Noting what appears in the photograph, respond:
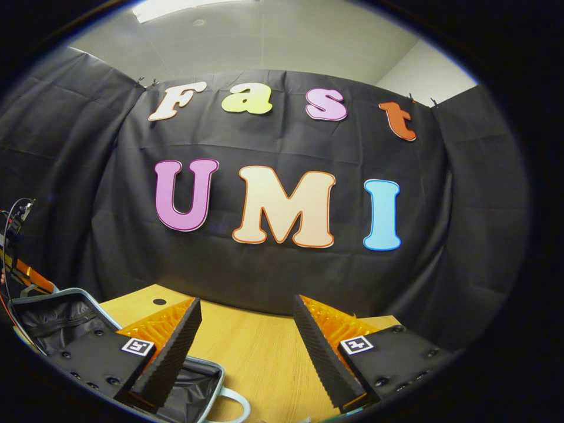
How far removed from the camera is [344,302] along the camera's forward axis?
0.70 m

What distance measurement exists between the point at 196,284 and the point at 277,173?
2.026ft

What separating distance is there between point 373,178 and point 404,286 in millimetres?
615

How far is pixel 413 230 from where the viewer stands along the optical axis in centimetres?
72.6

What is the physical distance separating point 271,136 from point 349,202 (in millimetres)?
449

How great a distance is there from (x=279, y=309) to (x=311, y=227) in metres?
0.41

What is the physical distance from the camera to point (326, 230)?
717 mm

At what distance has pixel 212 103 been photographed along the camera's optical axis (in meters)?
0.76

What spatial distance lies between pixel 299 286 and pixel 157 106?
4.213 feet

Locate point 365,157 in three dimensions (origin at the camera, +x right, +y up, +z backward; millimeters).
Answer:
(386, 274, -765)

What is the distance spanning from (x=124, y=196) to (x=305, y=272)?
2.989 feet

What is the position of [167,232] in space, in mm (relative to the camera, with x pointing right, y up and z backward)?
(-463, -98, -661)

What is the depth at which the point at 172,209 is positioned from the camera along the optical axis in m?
0.67

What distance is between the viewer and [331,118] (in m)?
0.79

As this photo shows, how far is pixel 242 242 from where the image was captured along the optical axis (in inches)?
26.56

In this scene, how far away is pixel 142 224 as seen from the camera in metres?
0.66

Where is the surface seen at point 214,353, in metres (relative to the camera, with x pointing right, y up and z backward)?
(-0.182, -0.502, -0.396)

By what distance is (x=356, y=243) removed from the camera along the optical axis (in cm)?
71.9
